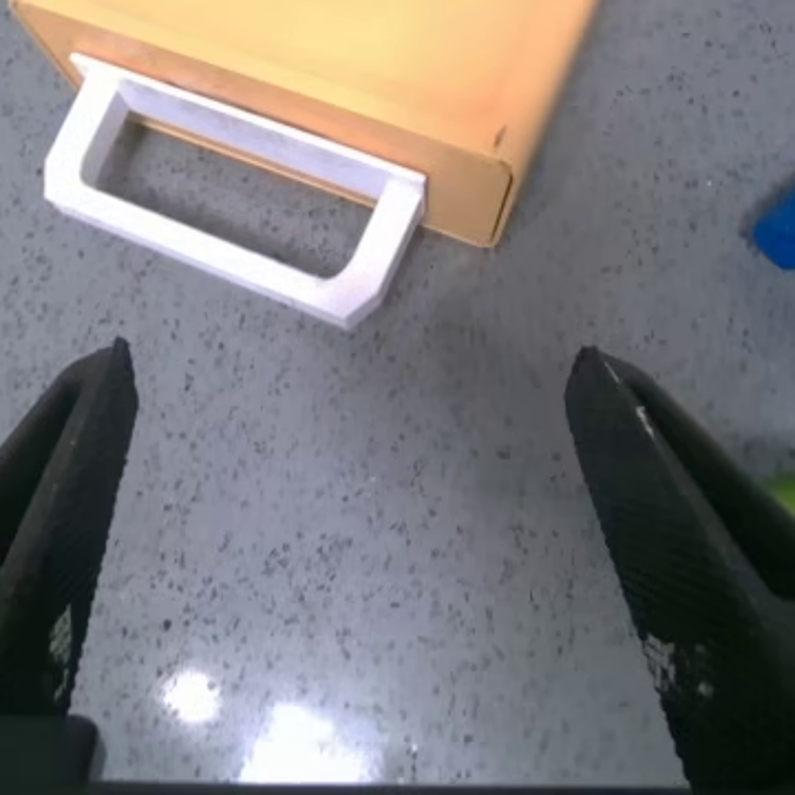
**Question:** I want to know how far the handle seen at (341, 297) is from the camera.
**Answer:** approx. 25.9 cm

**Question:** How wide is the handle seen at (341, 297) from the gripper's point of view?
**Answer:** approx. 5.8 cm

